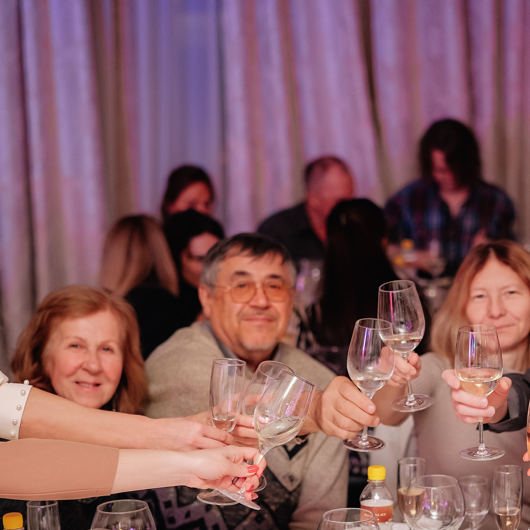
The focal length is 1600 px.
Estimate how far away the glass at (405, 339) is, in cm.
264.9
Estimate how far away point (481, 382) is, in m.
2.493
